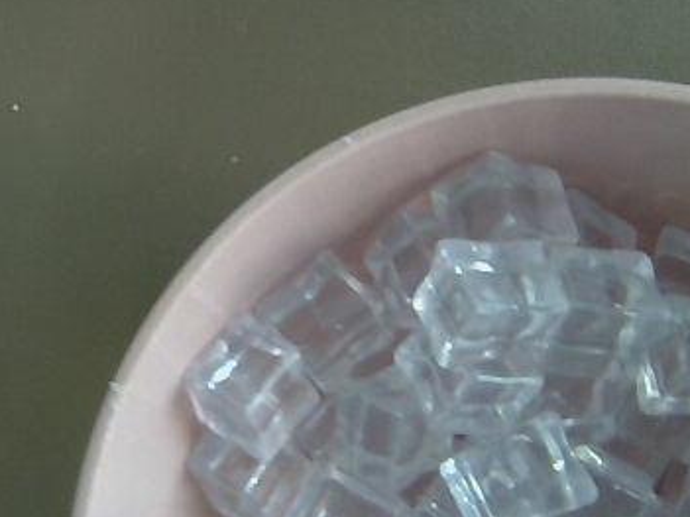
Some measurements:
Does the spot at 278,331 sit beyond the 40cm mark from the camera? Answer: no
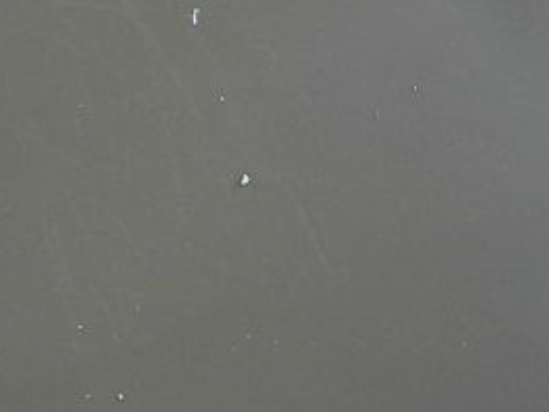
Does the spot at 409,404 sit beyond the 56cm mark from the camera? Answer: no
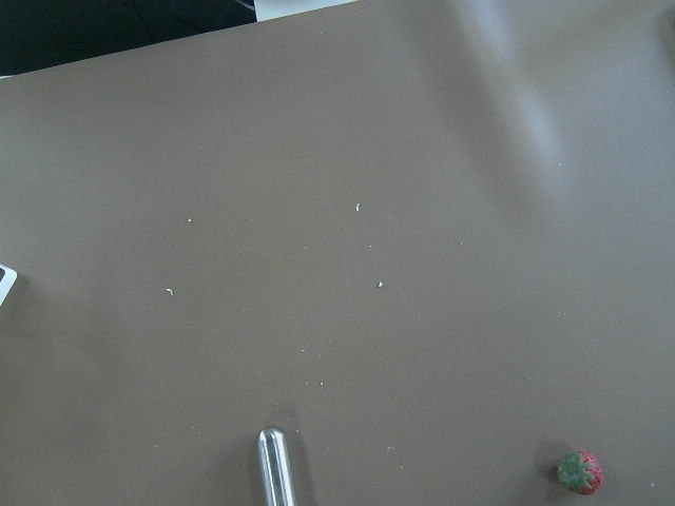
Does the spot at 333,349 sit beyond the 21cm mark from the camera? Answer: yes
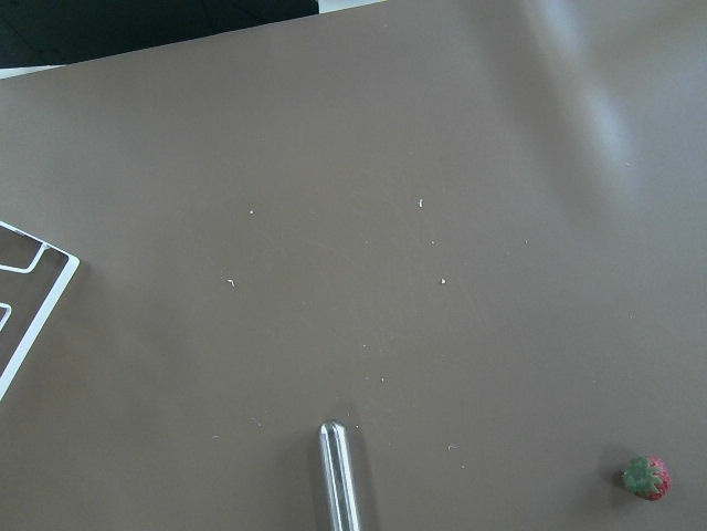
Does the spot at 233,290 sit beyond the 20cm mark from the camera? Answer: yes
